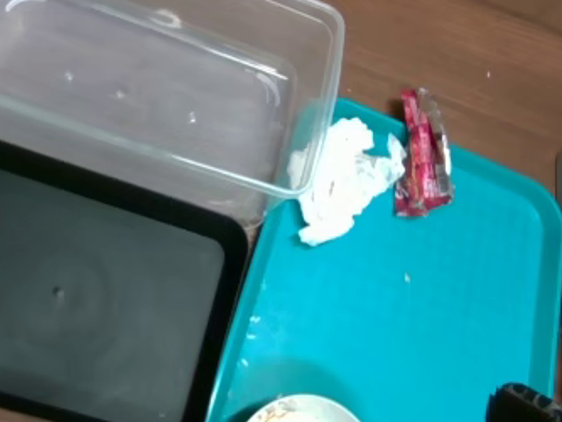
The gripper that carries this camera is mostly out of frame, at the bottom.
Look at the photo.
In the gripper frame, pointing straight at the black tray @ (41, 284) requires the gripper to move down.
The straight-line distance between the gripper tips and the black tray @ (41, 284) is 0.369 meters.
